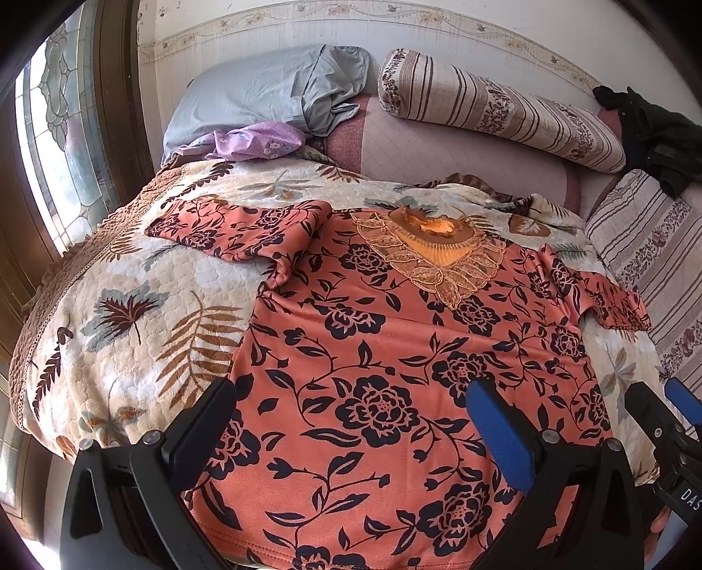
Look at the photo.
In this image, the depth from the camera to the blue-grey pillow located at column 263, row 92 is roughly 555mm.
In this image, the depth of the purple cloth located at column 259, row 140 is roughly 525mm.
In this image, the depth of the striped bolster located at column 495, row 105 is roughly 412mm.
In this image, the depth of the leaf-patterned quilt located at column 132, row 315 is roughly 275mm.
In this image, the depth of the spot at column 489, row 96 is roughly 406mm.
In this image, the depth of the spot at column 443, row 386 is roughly 250mm.
